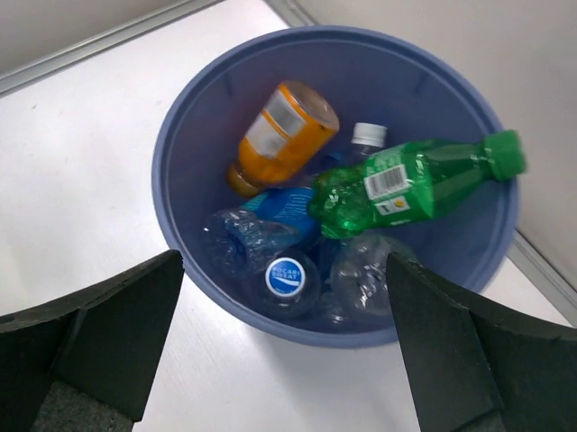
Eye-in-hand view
I need to know which of the spot at (x=322, y=123) and the green bottle @ (x=415, y=179) is farther from the camera.

spot at (x=322, y=123)

depth of the orange bottle @ (x=285, y=135) relative to the spot at (x=403, y=259), how much more
Use cm. A rough figure will do. Number only.

16

camera to the blue-labelled bottle @ (x=289, y=202) distance pls
Use cm. A rough figure will do. Number only.

32

Next, the distance between the orange bottle @ (x=285, y=135) and the spot at (x=425, y=154). Use cm. A rough figure will do. Number only.

11

